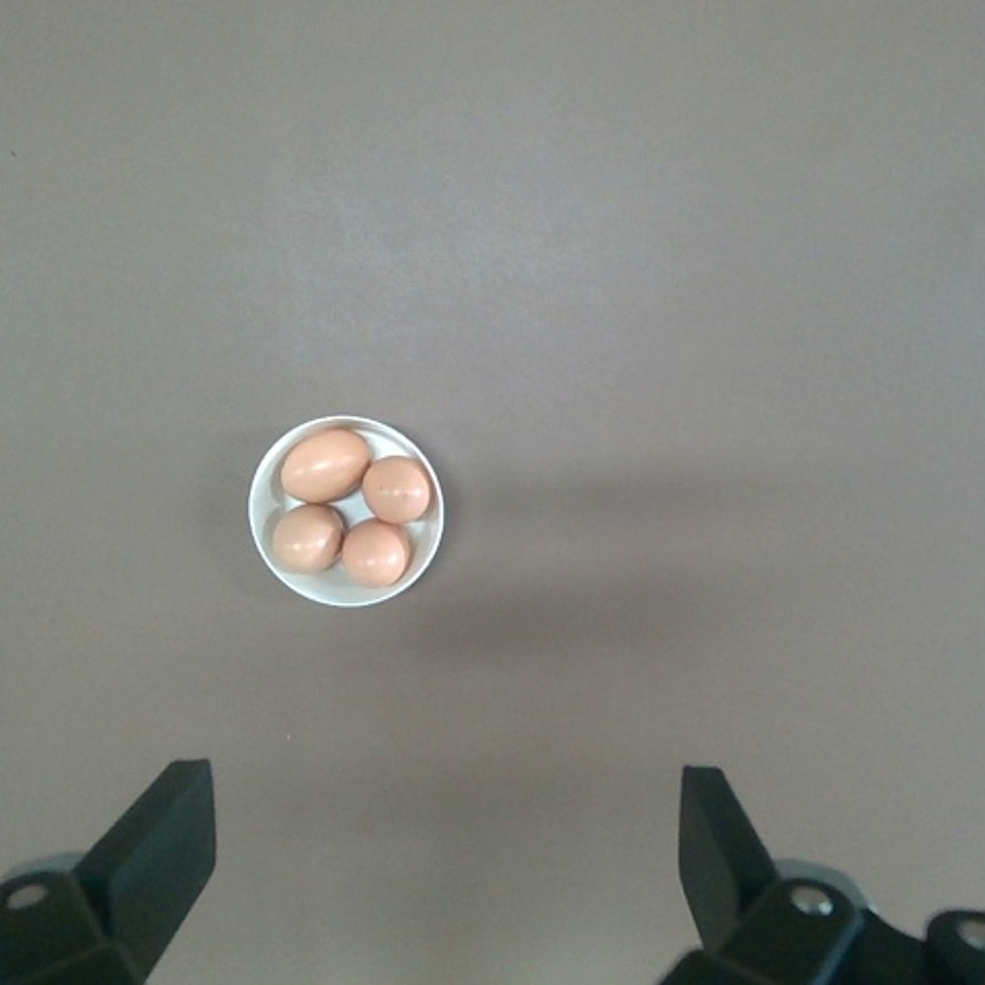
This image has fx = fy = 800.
Operator: Would the bowl at (x=331, y=585) slide through a gap that the topmost egg at (x=323, y=470) only barely fits through?
Options: yes | no
Robot: no
Operator: If the photo were rotated 180 degrees, which side would the bowl at (x=331, y=585) end up on, left or right?
Options: left | right
Robot: right
